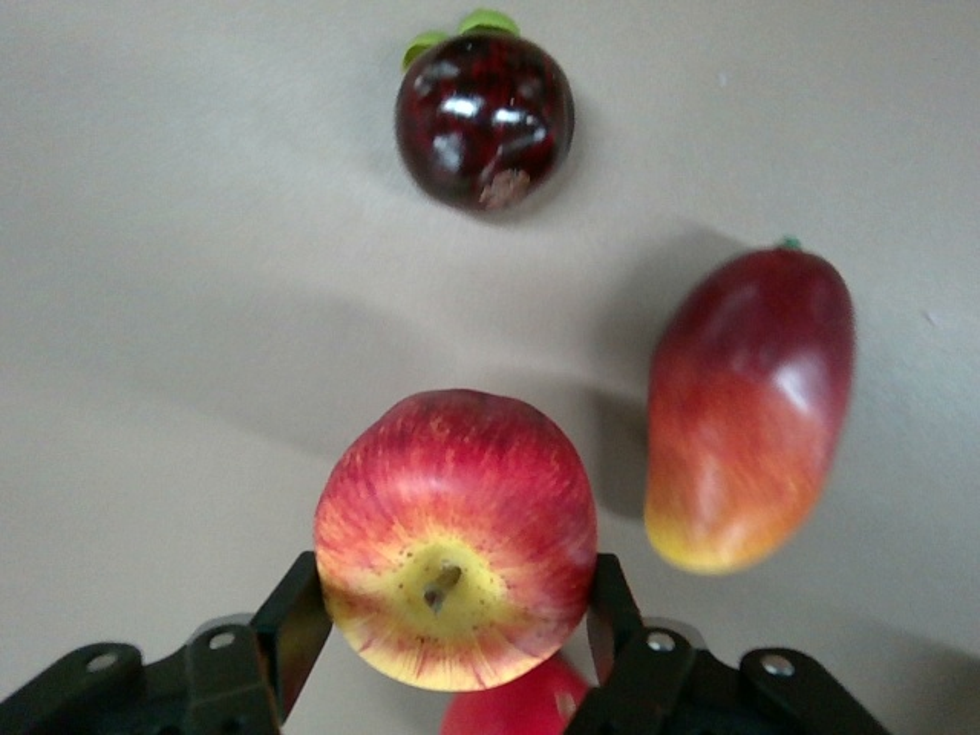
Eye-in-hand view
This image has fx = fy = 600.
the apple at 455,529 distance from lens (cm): 13.0
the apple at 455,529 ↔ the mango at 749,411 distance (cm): 11.0
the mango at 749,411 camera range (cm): 18.9
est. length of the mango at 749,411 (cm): 11.3
